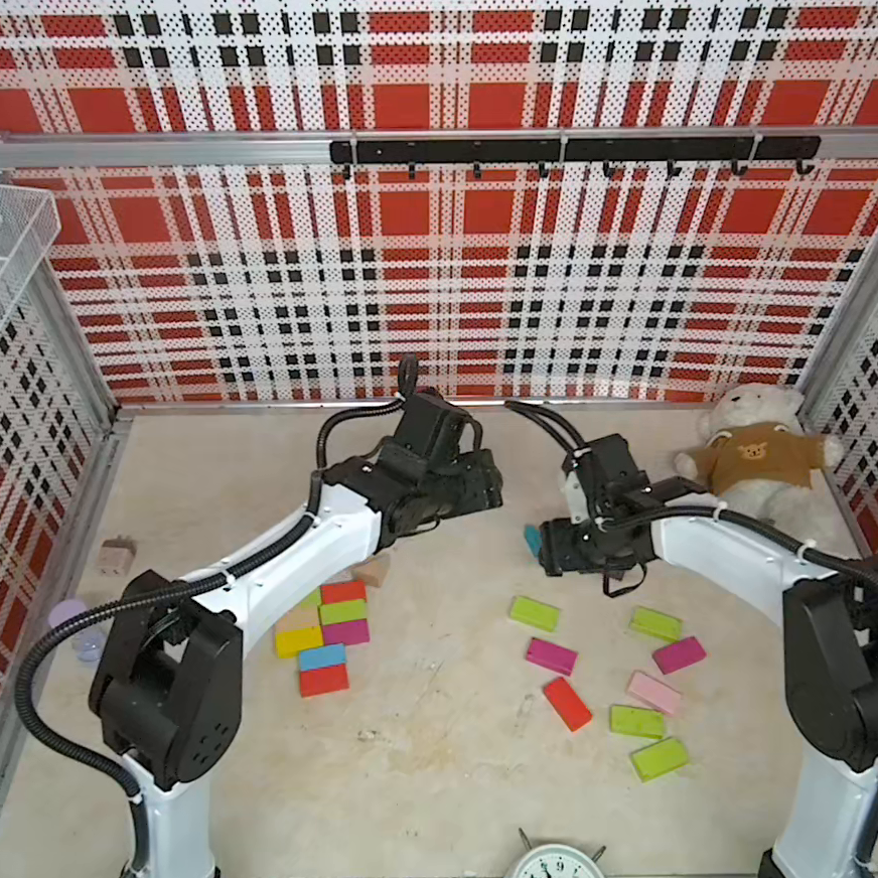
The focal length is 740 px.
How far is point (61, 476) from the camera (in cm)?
115.6
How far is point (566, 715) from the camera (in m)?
0.903
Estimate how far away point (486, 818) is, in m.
0.833
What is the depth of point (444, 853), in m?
0.801
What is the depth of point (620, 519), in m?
0.715
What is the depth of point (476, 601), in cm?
100.5
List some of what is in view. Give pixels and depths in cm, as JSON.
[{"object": "red block", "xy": [355, 592], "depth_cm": 100.8}, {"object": "blue rectangular block", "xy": [312, 657], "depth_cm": 95.2}, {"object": "lime green block lowest", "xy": [654, 758], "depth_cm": 86.6}, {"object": "pink rectangular block", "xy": [650, 691], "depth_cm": 91.5}, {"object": "lime green block", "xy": [638, 721], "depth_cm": 88.5}]
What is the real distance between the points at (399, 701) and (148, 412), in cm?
69.2
